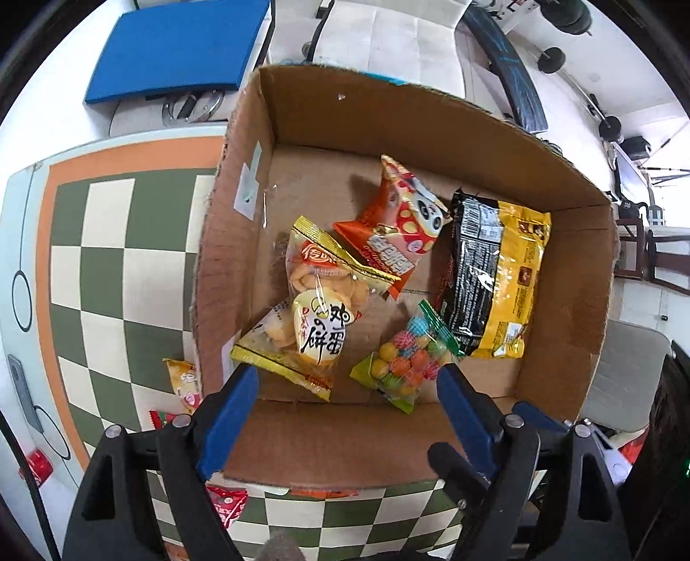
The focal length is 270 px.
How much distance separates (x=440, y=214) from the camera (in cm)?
19.0

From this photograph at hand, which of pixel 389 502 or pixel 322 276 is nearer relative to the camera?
pixel 322 276

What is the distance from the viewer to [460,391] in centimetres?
8.7

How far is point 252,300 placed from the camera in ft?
0.680

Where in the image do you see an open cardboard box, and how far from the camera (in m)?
[431, 124], 0.146 m

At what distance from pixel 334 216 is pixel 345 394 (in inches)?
6.24

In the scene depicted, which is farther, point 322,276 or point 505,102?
point 505,102

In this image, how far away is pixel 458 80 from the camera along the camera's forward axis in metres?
0.510

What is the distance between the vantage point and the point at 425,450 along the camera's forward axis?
16.8cm

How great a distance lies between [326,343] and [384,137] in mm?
152

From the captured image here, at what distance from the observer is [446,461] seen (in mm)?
101

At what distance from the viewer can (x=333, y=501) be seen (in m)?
0.249

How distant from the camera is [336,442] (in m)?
0.173

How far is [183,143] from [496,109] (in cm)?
141.3

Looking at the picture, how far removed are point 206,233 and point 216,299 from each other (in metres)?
0.038

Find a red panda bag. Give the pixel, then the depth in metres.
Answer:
[401, 224], 0.177 metres

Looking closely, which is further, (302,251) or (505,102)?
(505,102)

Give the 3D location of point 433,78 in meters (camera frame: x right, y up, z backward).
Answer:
(0.223, 0.519, -0.505)

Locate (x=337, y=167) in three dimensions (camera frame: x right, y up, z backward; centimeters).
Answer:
(-0.7, 9.6, -21.1)
